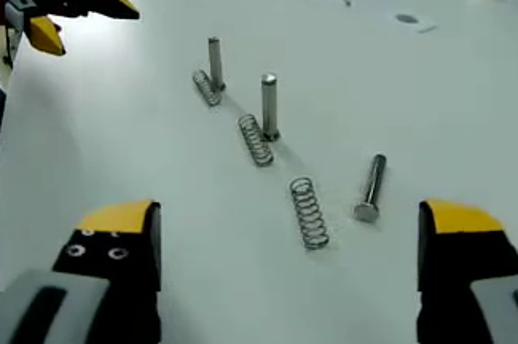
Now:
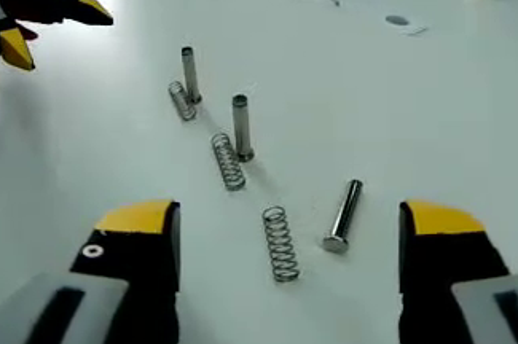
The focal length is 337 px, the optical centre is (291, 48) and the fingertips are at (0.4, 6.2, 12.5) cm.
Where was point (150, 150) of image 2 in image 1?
[176, 133]
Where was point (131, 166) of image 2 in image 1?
[157, 147]
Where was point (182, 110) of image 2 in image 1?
[207, 97]
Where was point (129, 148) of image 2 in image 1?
[155, 132]
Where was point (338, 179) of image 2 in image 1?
[362, 155]
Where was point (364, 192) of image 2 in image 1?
[388, 166]
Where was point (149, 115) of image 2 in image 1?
[172, 102]
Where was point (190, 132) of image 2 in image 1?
[216, 116]
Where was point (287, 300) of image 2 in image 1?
[315, 267]
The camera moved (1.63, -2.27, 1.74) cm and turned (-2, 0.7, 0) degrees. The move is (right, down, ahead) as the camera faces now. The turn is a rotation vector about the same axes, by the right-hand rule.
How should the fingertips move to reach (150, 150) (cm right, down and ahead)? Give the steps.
Match in image 1: (176, 133)
Lens distortion: too large to triangulate
Depth ≈ 25.9 cm
Right of the camera ≈ -11.9 cm
Down from the camera ≈ 8.7 cm
Offset = (right, down, depth) - fingertips = (-11.9, 8.7, 25.9) - (0.4, 6.2, 12.5) = (-12.3, 2.5, 13.4) cm
Between the fingers? no
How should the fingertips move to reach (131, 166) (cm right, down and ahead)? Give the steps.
Match in image 1: (157, 147)
Lens distortion: too large to triangulate
Depth ≈ 23.9 cm
Right of the camera ≈ -12.9 cm
Down from the camera ≈ 9.6 cm
Offset = (right, down, depth) - fingertips = (-12.9, 9.6, 23.9) - (0.4, 6.2, 12.5) = (-13.3, 3.4, 11.4) cm
Between the fingers? no
